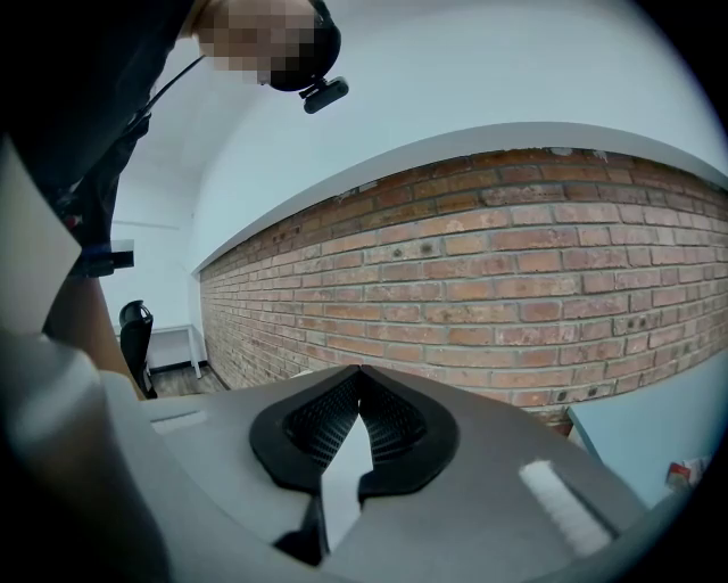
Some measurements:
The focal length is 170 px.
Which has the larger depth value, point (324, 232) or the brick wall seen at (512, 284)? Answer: point (324, 232)
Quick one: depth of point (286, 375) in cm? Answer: 78.1 cm
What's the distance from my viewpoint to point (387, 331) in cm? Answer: 50.2 cm
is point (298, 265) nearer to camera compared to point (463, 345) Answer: no
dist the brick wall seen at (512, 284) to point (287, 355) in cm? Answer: 91.2 cm
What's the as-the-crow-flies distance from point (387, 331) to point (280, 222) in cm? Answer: 70.9 cm
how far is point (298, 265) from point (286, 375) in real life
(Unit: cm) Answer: 56.4 cm
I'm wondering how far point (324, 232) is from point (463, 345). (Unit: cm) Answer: 58.3 cm
